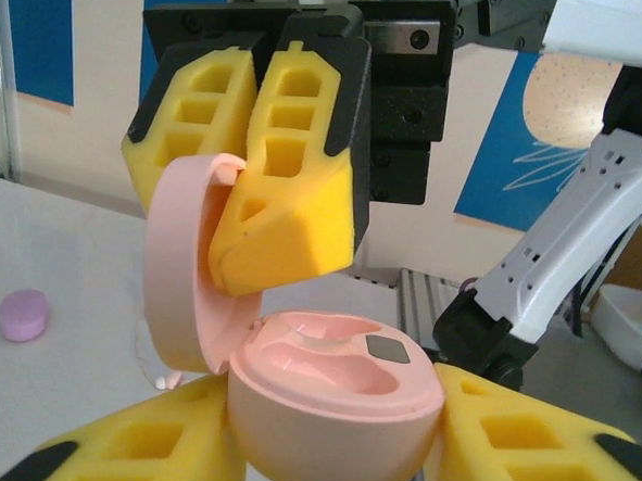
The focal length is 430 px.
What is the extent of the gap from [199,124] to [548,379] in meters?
0.62

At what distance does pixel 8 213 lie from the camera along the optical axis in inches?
24.55

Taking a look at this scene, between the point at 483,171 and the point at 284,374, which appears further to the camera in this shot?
the point at 483,171

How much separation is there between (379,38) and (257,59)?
0.134 ft

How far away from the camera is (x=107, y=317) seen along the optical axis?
0.49m

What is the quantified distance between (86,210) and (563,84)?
0.74 meters

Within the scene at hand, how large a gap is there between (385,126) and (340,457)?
11.0 cm

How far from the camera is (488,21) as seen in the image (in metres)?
0.19

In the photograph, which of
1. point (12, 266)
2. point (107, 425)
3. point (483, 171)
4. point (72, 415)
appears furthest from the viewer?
point (483, 171)

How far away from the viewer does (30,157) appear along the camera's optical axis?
0.76 meters

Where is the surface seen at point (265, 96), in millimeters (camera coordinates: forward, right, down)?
(105, -14, -36)

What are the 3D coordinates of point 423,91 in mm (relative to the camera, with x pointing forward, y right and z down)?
(136, 33, -48)

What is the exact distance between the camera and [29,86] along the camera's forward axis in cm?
70.5

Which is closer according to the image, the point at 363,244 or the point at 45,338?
the point at 45,338

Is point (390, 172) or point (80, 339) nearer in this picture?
point (390, 172)

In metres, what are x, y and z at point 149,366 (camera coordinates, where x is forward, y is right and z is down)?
(0.445, -0.177, 0.130)

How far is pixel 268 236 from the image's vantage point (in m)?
0.09

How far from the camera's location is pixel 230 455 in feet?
0.24

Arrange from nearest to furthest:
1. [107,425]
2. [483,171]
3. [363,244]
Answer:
[107,425], [483,171], [363,244]

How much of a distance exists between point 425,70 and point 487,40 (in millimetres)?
94

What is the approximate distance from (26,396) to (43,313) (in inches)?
3.61

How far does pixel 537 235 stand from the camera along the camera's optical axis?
38.2cm

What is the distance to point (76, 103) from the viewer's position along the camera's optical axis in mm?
708
